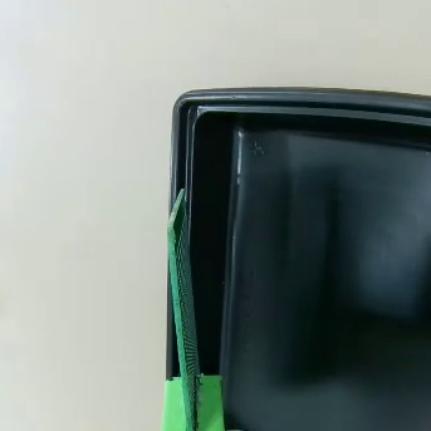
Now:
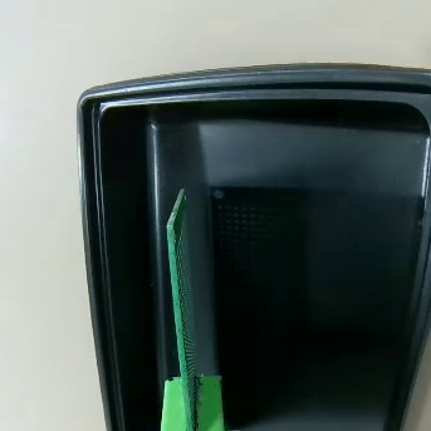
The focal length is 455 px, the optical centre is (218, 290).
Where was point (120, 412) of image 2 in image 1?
hidden
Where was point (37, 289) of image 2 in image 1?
[84, 284]
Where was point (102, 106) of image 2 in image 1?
[199, 109]
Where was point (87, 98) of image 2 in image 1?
[186, 100]
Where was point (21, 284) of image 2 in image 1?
[66, 279]
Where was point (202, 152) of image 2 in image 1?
[288, 162]
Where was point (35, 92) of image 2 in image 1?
[102, 90]
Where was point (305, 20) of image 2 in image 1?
[396, 52]
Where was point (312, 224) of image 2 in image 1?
[391, 233]
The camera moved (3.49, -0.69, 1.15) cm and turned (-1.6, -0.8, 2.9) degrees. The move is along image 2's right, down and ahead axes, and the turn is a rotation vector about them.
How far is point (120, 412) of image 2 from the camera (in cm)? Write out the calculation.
Same point in image 1: hidden, so can't triangulate
Depth ~ 21.1 cm
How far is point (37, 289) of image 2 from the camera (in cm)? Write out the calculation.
Same point in image 1: (84, 284)
Lens distortion: too large to triangulate
Depth ~ 28.8 cm
